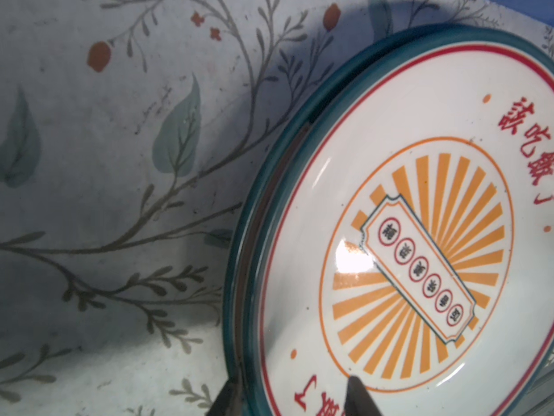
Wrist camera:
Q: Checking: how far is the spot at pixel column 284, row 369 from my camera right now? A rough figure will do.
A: ~11 centimetres
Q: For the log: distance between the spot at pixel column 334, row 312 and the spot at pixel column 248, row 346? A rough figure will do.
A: ~5 centimetres
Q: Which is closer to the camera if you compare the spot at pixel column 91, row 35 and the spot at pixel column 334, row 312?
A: the spot at pixel column 91, row 35
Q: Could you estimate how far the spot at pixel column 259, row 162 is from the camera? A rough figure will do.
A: ~12 centimetres
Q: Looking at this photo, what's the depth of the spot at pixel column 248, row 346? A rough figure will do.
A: ~10 centimetres
